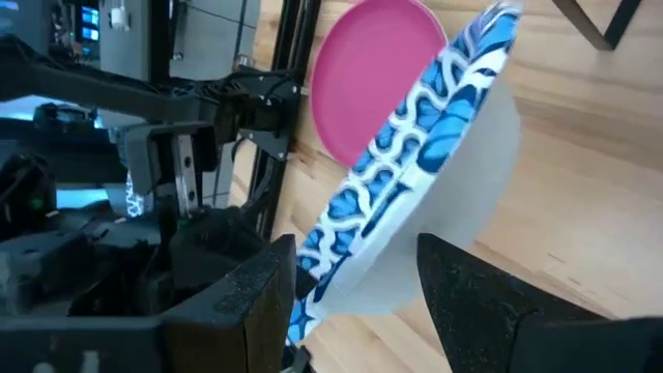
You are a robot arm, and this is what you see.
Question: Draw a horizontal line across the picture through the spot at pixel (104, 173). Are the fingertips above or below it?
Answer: below

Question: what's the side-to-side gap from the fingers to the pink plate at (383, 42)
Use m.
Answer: 0.053m to the right

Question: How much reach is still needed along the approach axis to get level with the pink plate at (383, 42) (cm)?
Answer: 33.4cm

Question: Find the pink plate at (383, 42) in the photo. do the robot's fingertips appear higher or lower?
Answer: lower

